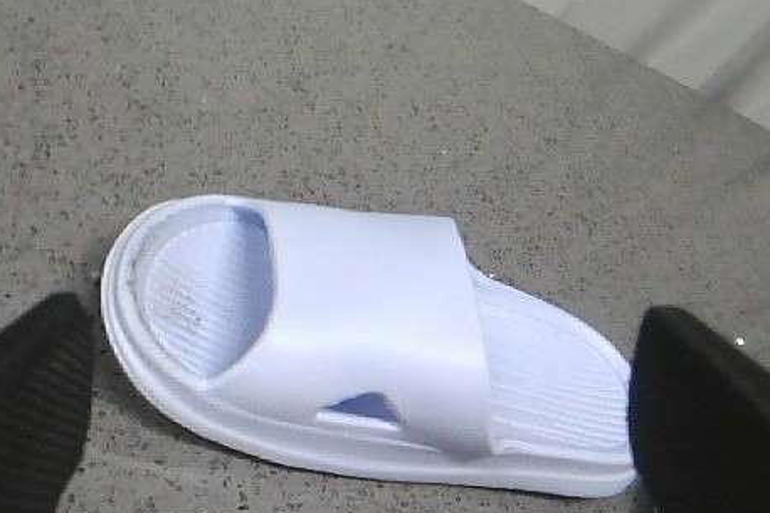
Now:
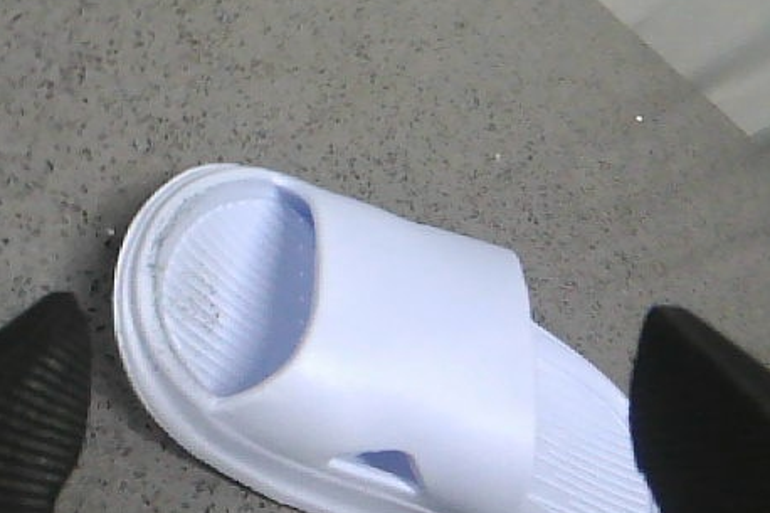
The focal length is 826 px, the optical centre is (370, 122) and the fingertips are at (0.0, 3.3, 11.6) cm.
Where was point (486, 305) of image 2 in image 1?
[425, 263]
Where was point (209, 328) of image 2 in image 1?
[193, 330]
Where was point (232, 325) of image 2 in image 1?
[214, 326]
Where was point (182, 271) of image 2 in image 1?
[159, 287]
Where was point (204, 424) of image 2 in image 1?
[200, 404]
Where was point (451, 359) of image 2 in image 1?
[402, 309]
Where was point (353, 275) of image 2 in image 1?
[307, 260]
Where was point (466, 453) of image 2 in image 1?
[430, 382]
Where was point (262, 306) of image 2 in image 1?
[237, 307]
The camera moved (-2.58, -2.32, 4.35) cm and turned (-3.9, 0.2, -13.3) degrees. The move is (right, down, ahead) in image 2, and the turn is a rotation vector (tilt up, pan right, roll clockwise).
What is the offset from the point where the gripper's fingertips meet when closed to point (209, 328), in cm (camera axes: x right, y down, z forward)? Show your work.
In image 1: (193, 330)
Lens distortion: small
Corrected for the turn = (193, 330) rotated by (3.9, -0.2, 13.3) degrees = (156, 226)
Shift in y = 226 − 328 = -102 px
Pixels from centre = 226 − 122 = 104 px
Depth = (focal length × move down − pixels from centre × move ahead) ÷ shift = (826 × (-2.32) − 104 × 4.35) ÷ (-102) = (-1916.32 − 452.4) ÷ (-102) = -2368.72 ÷ (-102) = 23.2 cm
Right of the camera = (x − centre x) × depth ÷ focal length = (209 − 370) × 23.2 ÷ 826 = -4.5 cm
Down from the camera = (y − centre y) × depth ÷ focal length = (328 − 122) × 23.2 ÷ 826 = 5.8 cm
From the fingertips = (right, down, depth) − fingertips = (-4.5, 5.8, 23.2) − (0.0, 3.3, 11.6) = (-4.5, 2.5, 11.6) cm
Would the fingertips close on that exact spot? no
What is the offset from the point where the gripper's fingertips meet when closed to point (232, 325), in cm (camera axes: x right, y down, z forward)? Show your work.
In image 1: (214, 326)
Lens distortion: small
Corrected for the turn = (214, 326) rotated by (3.9, -0.2, 13.3) degrees = (177, 227)
Shift in y = 227 − 325 = -98 px
Pixels from centre = 227 − 122 = 105 px
Depth = (focal length × move down − pixels from centre × move ahead) ÷ shift = (826 × (-2.32) − 105 × 4.35) ÷ (-98) = (-1916.32 − 456.75) ÷ (-98) = -2373.07 ÷ (-98) = 24.2 cm
Right of the camera = (x − centre x) × depth ÷ focal length = (232 − 370) × 24.2 ÷ 826 = -4.0 cm
Down from the camera = (y − centre y) × depth ÷ focal length = (325 − 122) × 24.2 ÷ 826 = 5.9 cm
From the fingertips = (right, down, depth) − fingertips = (-4.0, 5.9, 24.2) − (0.0, 3.3, 11.6) = (-4.0, 2.6, 12.6) cm
Would the fingertips close on that exact spot? no
